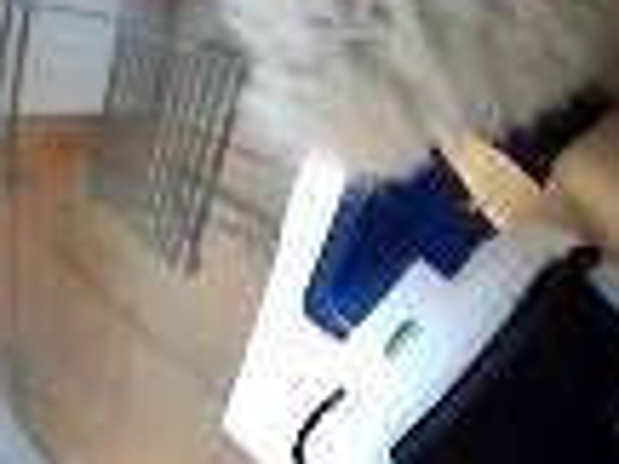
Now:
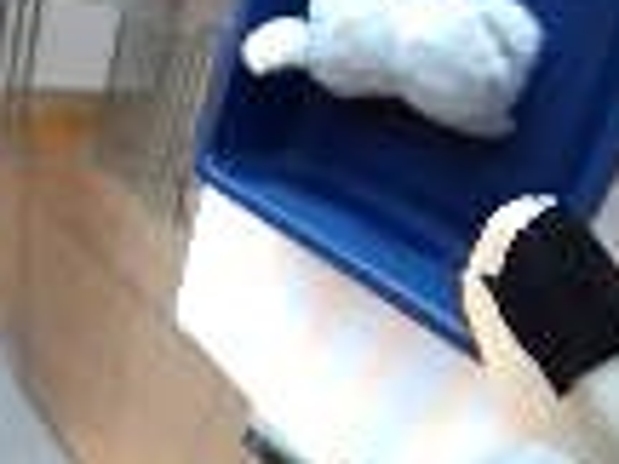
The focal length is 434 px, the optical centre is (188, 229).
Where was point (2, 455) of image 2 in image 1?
out of view
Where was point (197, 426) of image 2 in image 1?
[205, 461]
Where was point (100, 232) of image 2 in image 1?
[95, 261]
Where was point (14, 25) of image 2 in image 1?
out of view
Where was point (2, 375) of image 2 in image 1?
out of view
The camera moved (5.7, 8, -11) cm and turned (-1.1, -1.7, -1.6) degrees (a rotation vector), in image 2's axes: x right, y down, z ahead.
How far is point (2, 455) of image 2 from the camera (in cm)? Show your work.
Same point in image 1: out of view, so can't triangulate
Estimated depth ~ 306.7 cm
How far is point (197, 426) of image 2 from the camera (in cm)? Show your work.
Same point in image 1: (205, 461)
Lens distortion: too large to triangulate
Estimated depth ~ 181.4 cm
